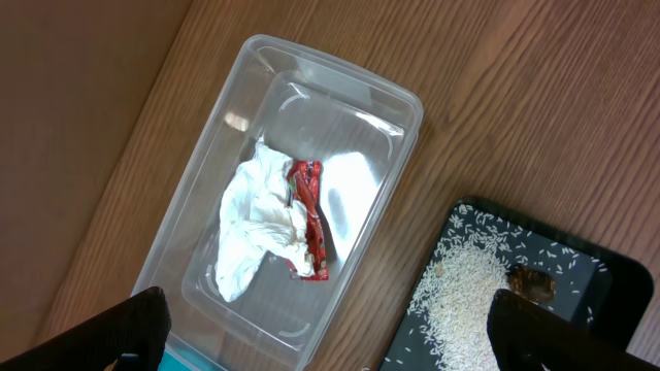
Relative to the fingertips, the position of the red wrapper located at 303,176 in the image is higher.
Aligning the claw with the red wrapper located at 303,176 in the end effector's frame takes 3 cm left and 8 cm down.
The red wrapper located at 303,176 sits 39 cm from the camera.
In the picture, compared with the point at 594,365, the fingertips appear higher.
